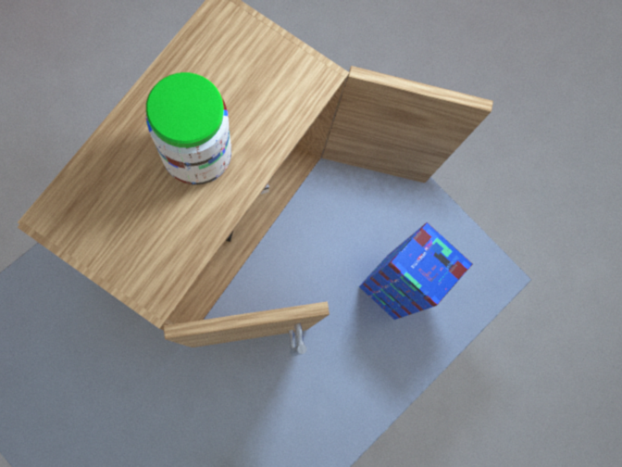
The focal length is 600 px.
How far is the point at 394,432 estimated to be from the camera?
1.519 metres

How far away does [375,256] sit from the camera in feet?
3.098

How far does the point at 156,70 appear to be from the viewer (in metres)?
0.674

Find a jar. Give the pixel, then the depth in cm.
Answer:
[190,127], 53.4 cm

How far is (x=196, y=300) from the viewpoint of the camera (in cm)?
89.6

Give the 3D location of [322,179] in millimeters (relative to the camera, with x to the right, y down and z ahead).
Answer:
(18, -87, 964)

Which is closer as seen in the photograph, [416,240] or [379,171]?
[416,240]

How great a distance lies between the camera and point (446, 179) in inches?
66.15

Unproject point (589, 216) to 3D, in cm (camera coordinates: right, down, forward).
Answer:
(78.3, -4.8, 169.6)

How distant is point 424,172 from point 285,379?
0.380 m

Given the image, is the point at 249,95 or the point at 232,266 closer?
the point at 249,95

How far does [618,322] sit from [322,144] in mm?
1162

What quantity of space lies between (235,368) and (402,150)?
1.321ft

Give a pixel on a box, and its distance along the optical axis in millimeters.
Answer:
[416, 273], 717 millimeters

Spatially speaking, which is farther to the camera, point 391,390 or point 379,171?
point 379,171

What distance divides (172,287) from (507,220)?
1.258 metres

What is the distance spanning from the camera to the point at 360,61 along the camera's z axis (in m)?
1.735

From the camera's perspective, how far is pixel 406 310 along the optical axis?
829 millimetres

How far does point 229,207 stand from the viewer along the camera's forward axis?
2.124 ft
